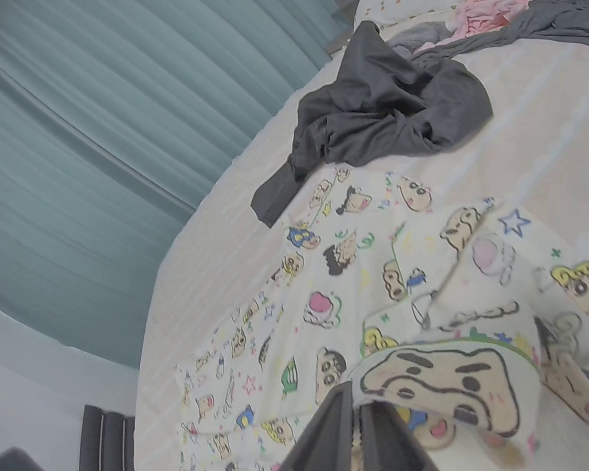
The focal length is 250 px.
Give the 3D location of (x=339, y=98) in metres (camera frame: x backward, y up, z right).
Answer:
(-0.350, 0.210, 0.061)

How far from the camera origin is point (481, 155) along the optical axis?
0.212 meters

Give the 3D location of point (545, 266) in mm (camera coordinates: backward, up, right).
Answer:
(-114, -18, 171)

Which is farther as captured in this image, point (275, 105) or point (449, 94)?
point (275, 105)

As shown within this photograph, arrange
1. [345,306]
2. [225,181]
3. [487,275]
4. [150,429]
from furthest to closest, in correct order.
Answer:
[225,181] → [150,429] → [345,306] → [487,275]

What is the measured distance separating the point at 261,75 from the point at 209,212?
0.906 meters

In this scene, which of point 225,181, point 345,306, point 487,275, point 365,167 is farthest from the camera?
point 225,181

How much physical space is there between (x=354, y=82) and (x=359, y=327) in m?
0.344

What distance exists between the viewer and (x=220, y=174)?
1.546 meters

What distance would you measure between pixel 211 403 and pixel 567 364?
0.432 meters

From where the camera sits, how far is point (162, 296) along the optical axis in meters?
0.980

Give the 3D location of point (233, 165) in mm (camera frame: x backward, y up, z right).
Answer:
(-1212, 342, -304)

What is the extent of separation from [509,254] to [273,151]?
0.741m

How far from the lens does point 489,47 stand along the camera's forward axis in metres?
0.295

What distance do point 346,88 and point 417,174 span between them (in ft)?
0.605

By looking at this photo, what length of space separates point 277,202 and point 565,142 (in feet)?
1.415

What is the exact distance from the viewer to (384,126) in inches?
12.89

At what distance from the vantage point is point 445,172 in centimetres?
23.8

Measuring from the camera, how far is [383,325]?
18.7 cm

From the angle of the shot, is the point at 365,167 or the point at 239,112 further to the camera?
the point at 239,112

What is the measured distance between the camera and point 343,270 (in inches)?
10.13

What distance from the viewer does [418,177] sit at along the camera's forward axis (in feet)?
0.866

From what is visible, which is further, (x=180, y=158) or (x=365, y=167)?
(x=180, y=158)
